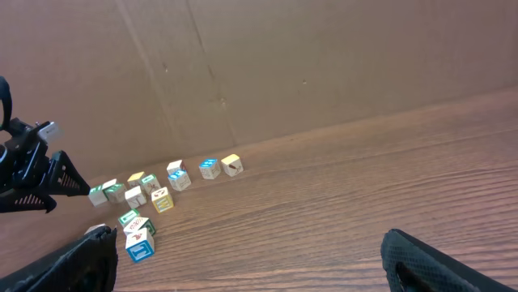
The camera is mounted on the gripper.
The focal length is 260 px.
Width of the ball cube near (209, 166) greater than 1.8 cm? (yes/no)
yes
